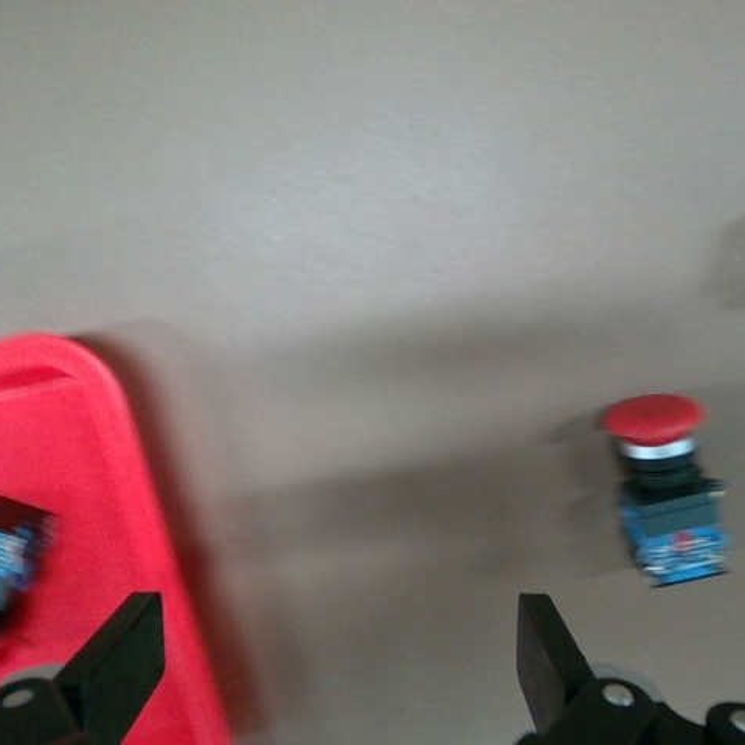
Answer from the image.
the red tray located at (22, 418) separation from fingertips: 21.7 cm.
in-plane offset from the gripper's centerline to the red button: Right: 13.0 cm / up: 3.5 cm.
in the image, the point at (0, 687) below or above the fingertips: Below.
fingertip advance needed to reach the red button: 10.4 cm.
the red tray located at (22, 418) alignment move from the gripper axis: Left: 16.7 cm / up: 3.1 cm.
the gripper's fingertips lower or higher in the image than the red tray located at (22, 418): Lower.
